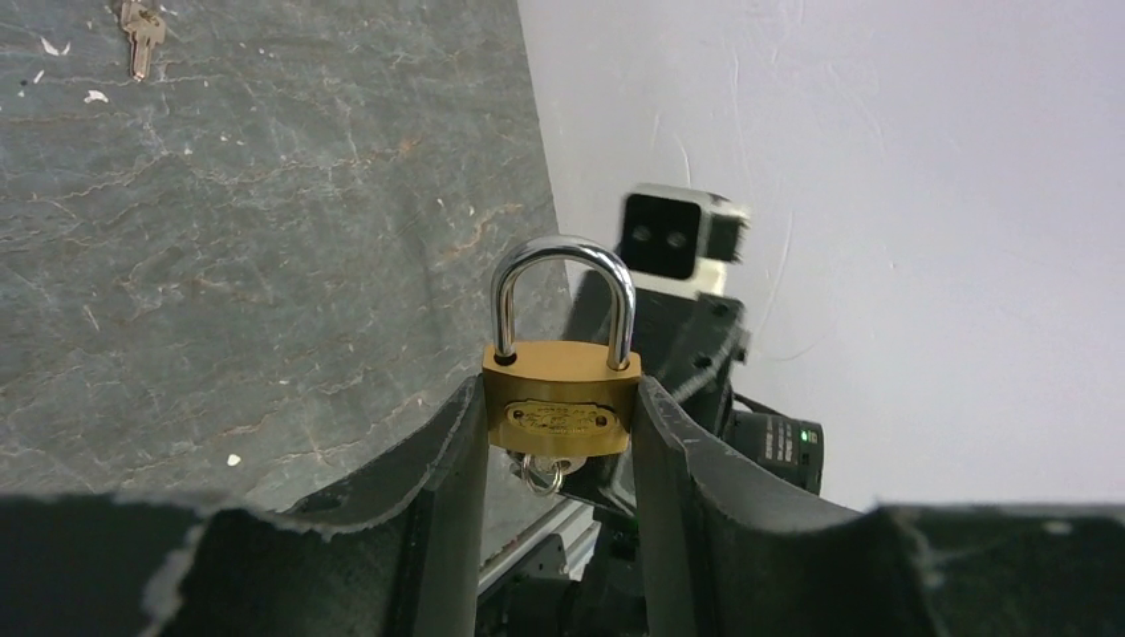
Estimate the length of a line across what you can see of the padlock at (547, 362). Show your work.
Physical size: about 3.8 cm
Opposite edges: (483, 362), (640, 362)
Apparent size = 640 - 483 = 157 px
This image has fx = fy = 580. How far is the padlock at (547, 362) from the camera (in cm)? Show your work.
Distance from the camera = focal length * physical size / apparent size = 580 * 3.8 / 157 = 14.0 cm
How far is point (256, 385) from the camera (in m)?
0.342
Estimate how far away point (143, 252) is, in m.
0.298
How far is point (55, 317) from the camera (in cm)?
26.1
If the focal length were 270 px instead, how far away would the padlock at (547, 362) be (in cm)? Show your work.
Distance from the camera = focal length * physical size / apparent size = 270 * 3.8 / 157 = 6.5 cm
